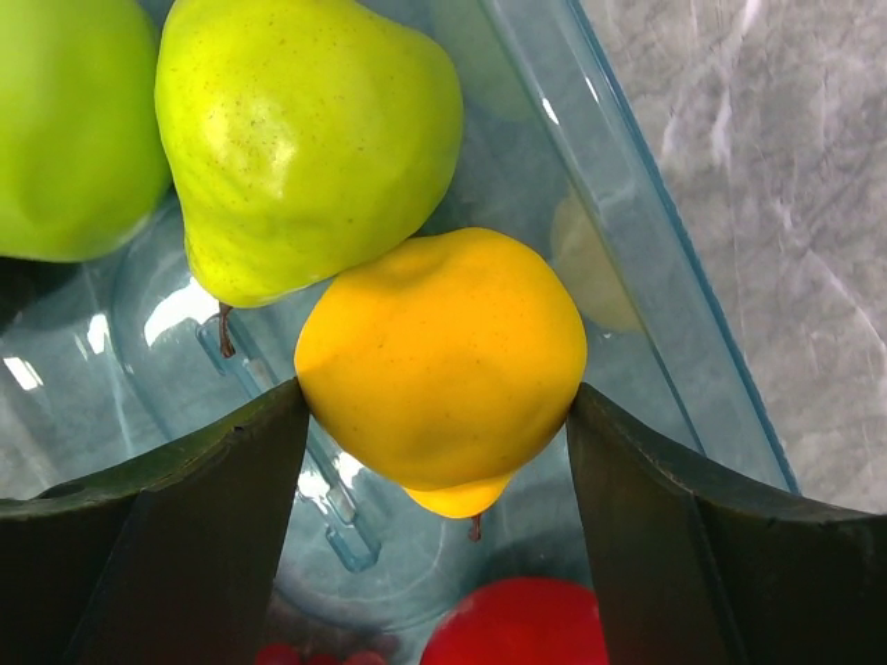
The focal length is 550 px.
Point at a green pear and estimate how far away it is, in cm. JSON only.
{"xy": [309, 114], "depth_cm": 10.5}
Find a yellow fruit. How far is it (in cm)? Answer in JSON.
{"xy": [441, 349], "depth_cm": 12.0}
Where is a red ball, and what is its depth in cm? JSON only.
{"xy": [519, 619], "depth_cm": 16.5}
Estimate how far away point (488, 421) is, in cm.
12.2
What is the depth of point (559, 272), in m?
0.180
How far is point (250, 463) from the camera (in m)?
0.108
